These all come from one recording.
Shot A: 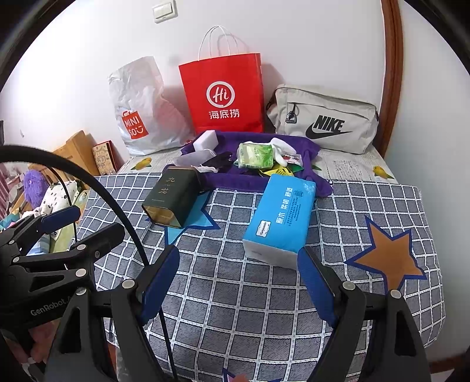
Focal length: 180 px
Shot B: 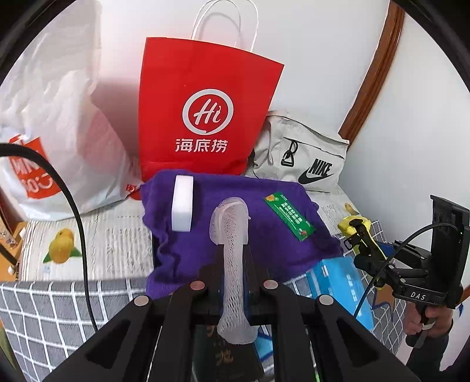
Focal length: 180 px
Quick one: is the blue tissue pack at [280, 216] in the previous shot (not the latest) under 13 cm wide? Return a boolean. True
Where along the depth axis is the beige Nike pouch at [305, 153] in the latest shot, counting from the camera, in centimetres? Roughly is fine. Roughly 40 cm from the viewpoint.
